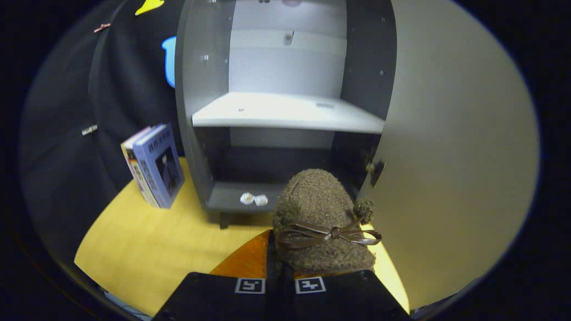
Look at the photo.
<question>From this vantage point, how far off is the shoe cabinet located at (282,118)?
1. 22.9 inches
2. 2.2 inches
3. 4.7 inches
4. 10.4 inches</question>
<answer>4</answer>
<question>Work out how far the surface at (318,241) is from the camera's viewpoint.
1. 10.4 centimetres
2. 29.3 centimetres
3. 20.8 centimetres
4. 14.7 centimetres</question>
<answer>1</answer>
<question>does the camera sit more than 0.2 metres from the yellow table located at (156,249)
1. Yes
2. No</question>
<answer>1</answer>
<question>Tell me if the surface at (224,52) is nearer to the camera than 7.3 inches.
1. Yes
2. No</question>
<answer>2</answer>
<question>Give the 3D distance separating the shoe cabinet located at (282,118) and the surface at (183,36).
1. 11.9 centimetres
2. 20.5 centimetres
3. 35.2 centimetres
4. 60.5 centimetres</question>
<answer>2</answer>
